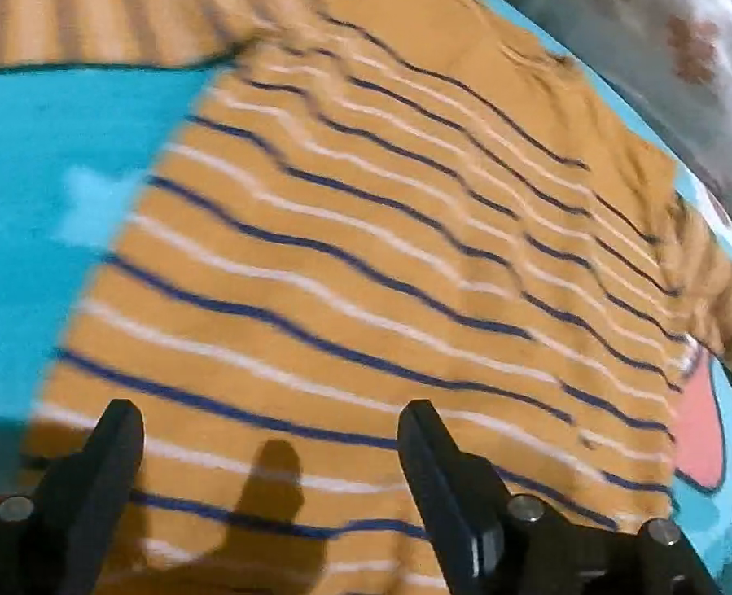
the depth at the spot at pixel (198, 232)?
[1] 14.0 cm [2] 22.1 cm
[2]
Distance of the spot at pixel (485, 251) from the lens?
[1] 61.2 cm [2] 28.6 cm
[2]
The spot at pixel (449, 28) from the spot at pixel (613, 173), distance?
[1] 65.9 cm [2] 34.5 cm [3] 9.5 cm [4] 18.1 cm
[4]
